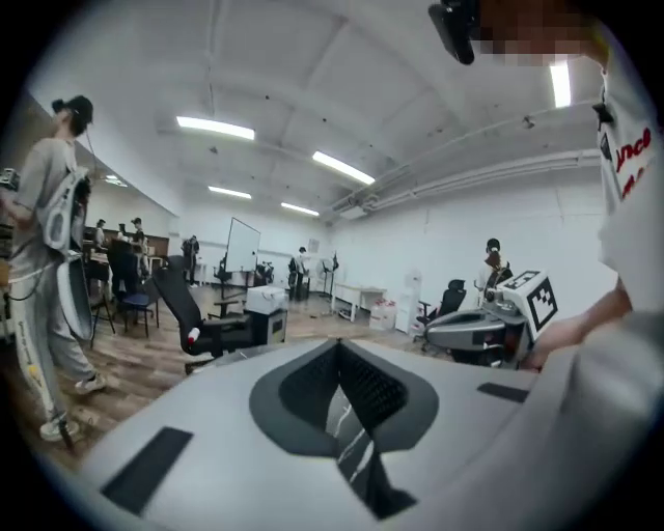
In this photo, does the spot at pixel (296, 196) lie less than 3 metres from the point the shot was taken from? No
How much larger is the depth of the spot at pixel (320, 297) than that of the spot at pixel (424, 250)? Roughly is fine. The spot at pixel (320, 297) is 2.4 metres farther back.
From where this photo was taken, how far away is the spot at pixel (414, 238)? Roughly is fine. The spot at pixel (414, 238) sits about 3.3 metres away.
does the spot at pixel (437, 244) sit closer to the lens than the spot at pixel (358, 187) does Yes
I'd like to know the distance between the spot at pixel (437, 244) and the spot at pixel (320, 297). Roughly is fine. My estimate is 4.0 metres.
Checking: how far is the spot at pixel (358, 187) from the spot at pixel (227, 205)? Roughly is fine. It comes to 4.3 metres.
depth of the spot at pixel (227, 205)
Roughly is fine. Its depth is about 4.5 metres.
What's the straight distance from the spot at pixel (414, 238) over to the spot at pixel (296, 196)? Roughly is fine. Around 3.9 metres, point to point.
